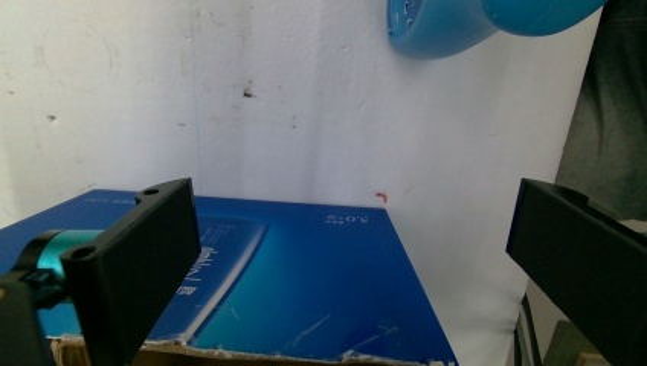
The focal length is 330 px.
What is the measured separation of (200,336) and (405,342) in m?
0.080

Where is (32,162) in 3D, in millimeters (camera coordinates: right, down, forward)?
(-232, -16, 263)

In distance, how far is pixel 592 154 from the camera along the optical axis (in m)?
0.360

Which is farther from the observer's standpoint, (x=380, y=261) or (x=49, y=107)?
(x=49, y=107)

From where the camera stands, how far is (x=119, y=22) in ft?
0.775

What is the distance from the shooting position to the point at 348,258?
19.2cm

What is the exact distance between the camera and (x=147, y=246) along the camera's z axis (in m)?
0.074

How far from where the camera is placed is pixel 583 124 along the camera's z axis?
0.365 m

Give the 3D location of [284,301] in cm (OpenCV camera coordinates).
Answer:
(-1.7, 5.4, 15.1)

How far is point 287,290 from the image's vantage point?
15.8 centimetres

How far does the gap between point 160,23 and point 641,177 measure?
1.625ft

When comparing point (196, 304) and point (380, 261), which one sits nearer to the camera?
point (196, 304)

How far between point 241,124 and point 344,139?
0.080 m

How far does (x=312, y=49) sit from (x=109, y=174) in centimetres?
19.0

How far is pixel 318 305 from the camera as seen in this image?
0.149m

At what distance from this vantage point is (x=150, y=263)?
2.95 inches

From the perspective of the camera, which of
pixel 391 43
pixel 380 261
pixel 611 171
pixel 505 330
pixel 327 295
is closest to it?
pixel 327 295
